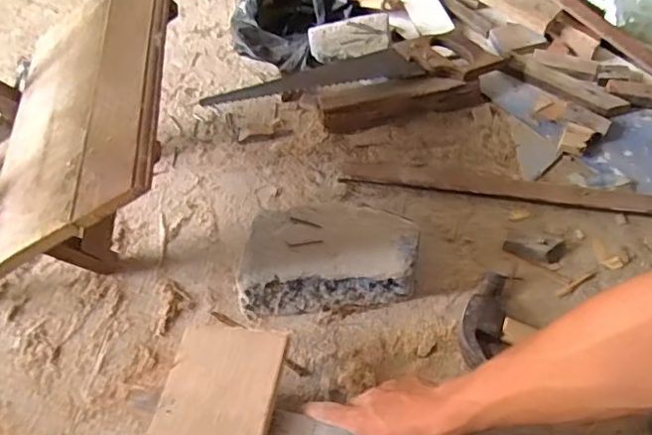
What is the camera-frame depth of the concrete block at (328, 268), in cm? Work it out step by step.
Edges: (238, 265), (417, 250)
Actual size parallel to the image plane ~ 22.1 cm
Size in pixels = sqrt((417 - 238)**2 + (265 - 250)**2) = 180 px
Focal length ~ 570 px
Distance = focal length * actual size / size in pixels = 570 * 22.1 / 180 = 70.0 cm
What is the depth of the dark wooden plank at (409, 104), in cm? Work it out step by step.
Edges: (318, 112), (481, 90)
Actual size parallel to the image plane ~ 24.7 cm
Size in pixels = sqrt((481 - 318)**2 + (112 - 90)**2) = 164 px
Distance = focal length * actual size / size in pixels = 570 * 24.7 / 164 = 85.8 cm
